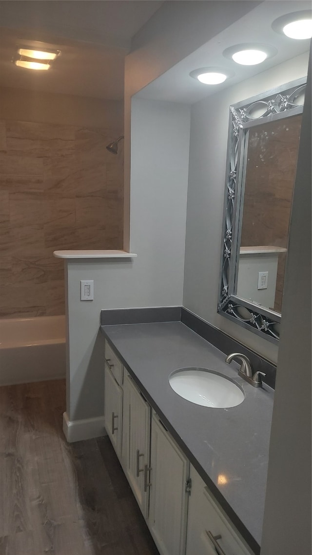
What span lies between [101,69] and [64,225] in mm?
1510

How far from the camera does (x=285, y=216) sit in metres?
1.65

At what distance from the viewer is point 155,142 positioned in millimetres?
2457

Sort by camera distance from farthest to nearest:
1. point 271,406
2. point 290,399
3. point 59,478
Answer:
point 59,478, point 271,406, point 290,399

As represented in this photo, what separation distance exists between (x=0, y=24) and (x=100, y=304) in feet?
5.13

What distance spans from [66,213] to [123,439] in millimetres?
2392

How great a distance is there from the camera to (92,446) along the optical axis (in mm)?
2604

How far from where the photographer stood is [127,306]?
2572mm

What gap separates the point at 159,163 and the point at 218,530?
1.94 meters

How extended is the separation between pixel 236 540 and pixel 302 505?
1.79 ft

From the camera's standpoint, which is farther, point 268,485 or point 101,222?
point 101,222

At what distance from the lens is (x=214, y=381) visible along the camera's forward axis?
6.18 ft

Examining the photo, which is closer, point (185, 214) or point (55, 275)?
point (185, 214)

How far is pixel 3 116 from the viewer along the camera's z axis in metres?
3.60

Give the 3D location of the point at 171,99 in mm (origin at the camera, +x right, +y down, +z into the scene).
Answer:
(89, -1026, 2367)

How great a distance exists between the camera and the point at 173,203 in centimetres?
255

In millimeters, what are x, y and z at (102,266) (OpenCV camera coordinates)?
(-323, -69, 2479)

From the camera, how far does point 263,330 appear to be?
180 centimetres

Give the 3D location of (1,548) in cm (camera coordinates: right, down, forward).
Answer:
(-69, 122, 184)

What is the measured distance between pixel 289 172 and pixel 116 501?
1825 mm

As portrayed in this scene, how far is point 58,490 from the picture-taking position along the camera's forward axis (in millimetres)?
2205

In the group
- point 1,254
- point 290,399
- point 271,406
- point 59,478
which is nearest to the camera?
point 290,399
